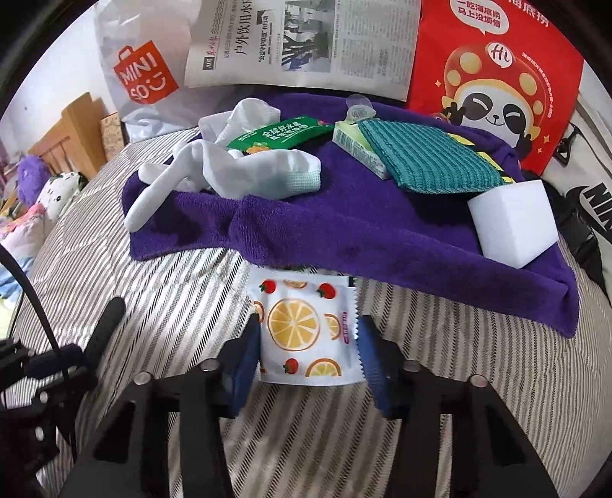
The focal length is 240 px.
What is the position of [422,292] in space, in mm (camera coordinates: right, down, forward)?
(69, 20, 133)

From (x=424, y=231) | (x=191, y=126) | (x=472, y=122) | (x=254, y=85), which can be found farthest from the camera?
(x=191, y=126)

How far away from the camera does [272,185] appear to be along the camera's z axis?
153 millimetres

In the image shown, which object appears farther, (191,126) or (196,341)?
(191,126)

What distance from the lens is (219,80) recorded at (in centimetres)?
19.6

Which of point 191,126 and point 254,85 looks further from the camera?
point 191,126

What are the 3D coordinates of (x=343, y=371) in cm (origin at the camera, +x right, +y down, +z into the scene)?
(1.7, 5.6, 10.9)

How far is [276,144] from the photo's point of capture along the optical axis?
0.179 meters

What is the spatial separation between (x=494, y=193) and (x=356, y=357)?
125 millimetres

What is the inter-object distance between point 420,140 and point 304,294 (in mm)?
146

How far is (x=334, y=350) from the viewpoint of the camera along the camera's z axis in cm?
11.4

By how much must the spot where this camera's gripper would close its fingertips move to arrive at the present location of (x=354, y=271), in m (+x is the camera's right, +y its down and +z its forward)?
(0.023, -0.030, 0.003)

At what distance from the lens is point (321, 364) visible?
0.110 meters

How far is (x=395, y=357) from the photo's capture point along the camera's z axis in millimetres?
81

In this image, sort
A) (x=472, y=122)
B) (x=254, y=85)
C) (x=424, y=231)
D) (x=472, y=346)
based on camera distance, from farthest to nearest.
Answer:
(x=254, y=85), (x=472, y=122), (x=424, y=231), (x=472, y=346)

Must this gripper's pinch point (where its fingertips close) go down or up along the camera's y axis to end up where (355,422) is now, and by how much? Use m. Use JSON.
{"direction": "down", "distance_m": 0.043}

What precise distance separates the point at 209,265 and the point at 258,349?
70 mm

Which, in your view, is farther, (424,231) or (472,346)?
(424,231)

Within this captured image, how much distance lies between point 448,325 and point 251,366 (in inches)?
4.43

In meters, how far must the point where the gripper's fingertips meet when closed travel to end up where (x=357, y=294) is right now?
0.031

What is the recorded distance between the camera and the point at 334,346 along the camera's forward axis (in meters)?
0.114

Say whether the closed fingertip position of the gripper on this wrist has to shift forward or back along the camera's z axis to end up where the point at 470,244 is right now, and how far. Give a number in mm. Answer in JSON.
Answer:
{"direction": "forward", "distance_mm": 19}

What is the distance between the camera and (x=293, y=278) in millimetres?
134

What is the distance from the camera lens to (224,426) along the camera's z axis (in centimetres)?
9.2

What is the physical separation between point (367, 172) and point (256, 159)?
0.100 m

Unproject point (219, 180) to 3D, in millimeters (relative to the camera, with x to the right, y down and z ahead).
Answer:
(-53, -46, 123)

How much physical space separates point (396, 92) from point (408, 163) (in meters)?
0.166
